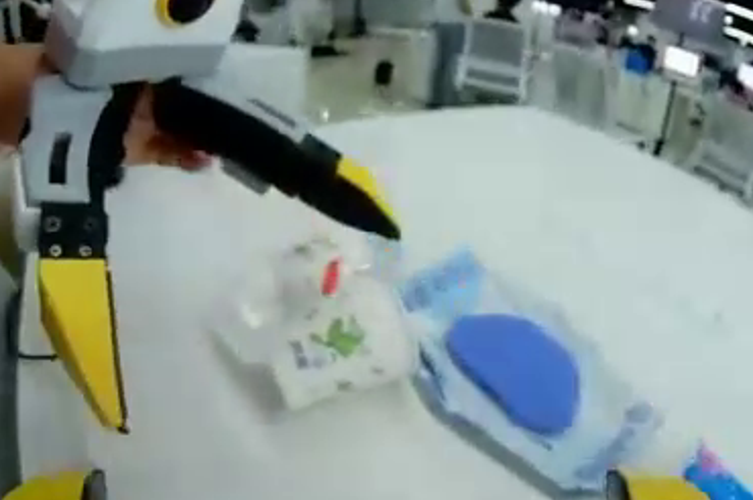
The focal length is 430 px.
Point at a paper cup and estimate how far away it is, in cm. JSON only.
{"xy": [351, 346], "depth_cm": 24.2}
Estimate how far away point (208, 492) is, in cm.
21.2
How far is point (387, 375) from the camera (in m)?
0.26
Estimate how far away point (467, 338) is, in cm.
30.1
